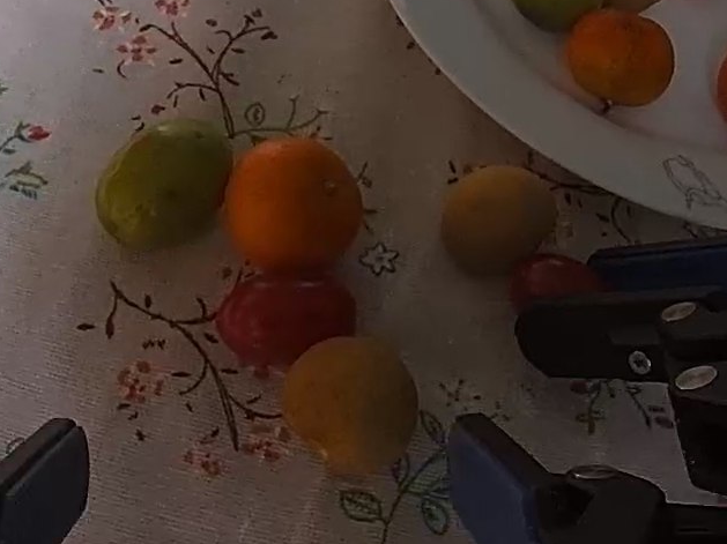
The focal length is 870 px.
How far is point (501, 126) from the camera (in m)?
0.236
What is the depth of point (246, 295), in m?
0.187
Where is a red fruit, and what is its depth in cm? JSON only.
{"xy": [271, 322], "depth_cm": 18.3}
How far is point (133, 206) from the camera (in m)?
0.192
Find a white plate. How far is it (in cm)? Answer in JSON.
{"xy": [668, 155], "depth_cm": 22.3}
